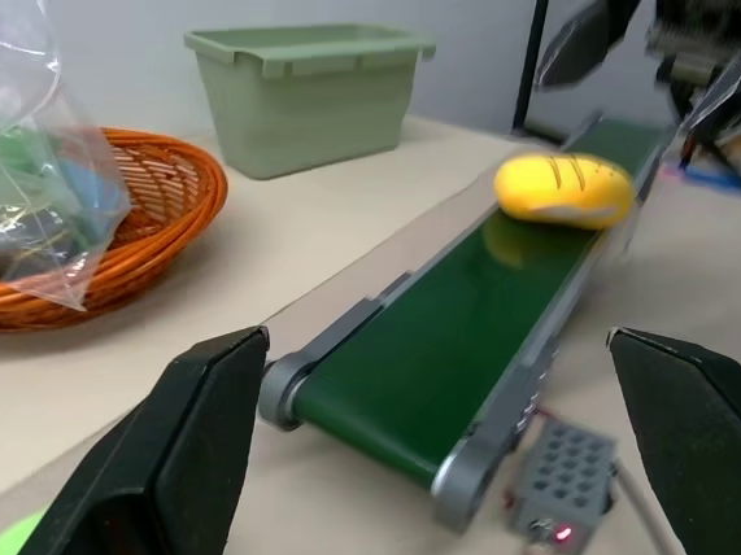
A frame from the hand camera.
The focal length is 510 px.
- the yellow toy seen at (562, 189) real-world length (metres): 0.099
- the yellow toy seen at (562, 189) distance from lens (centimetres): 35.0
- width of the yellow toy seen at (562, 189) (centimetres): 5.0
